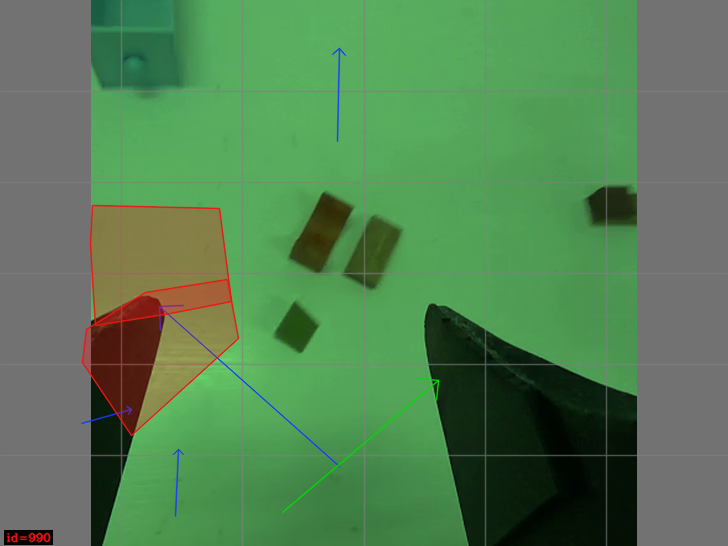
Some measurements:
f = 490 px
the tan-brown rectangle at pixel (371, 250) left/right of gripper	right
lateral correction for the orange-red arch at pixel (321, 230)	right
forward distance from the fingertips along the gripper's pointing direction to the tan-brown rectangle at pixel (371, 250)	19.2 centimeters
